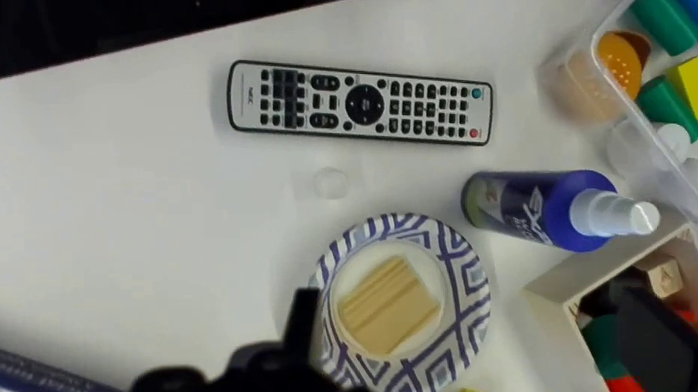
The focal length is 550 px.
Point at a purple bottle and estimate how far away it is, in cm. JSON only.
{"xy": [562, 209], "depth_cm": 33.5}
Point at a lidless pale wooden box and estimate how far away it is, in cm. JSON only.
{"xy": [555, 291], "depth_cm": 45.1}
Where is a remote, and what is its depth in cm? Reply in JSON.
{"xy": [294, 100], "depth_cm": 41.0}
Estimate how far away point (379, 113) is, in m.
0.424
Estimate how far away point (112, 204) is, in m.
0.407
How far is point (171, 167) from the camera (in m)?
0.413
